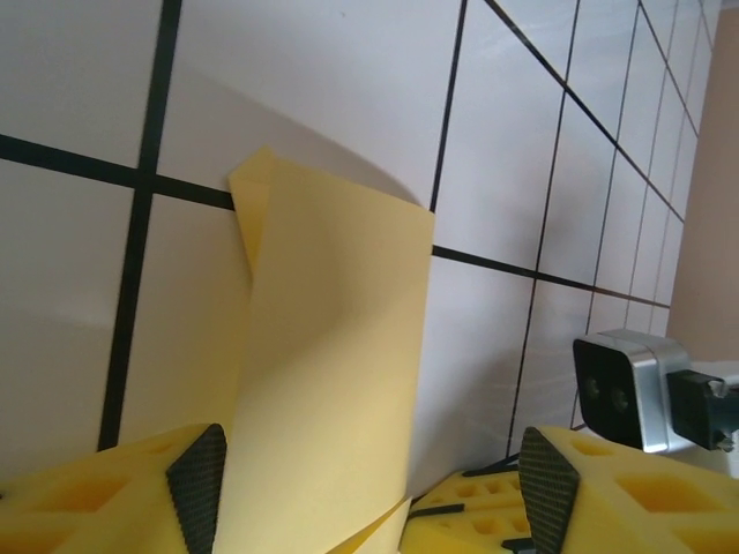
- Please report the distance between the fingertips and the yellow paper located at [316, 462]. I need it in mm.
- Something like 27 mm.
